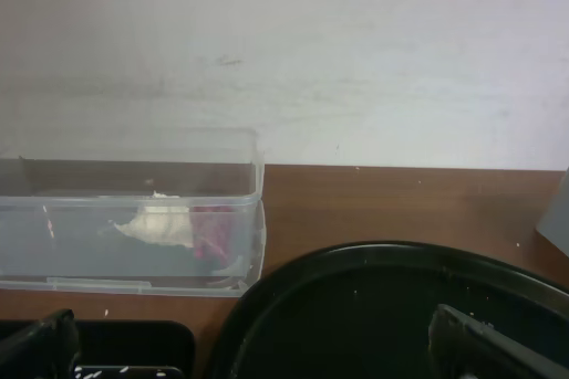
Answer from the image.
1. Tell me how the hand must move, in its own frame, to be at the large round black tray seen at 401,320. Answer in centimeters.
Right 13.1 centimetres, down 16.8 centimetres and forward 17.1 centimetres
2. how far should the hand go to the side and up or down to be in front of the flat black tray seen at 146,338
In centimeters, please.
Left 8.1 centimetres and down 13.7 centimetres
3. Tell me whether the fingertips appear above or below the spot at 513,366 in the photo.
Above
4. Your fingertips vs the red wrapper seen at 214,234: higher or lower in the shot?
Lower
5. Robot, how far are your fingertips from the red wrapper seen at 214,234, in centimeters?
23.1 centimetres
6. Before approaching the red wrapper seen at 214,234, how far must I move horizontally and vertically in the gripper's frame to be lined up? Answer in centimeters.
Left 3.8 centimetres and down 9.8 centimetres
